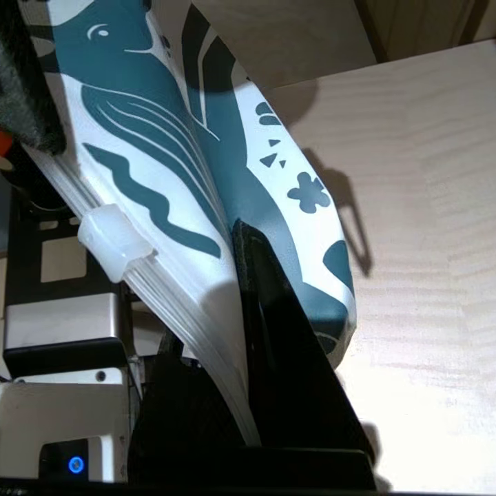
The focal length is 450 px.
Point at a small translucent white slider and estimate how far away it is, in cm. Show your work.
Pixel: (109, 236)
Edges: (87, 211), (130, 262)
Size in the image = √((130 - 87)² + (262 - 211)²) = 67 px
Actual size ≈ 1.1 cm
Depth = focal length · actual size / size in the image = 450 · 1.1 / 67 = 7.4 cm
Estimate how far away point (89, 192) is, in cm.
7.8
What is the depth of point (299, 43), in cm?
133.7
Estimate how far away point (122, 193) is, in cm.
7.8
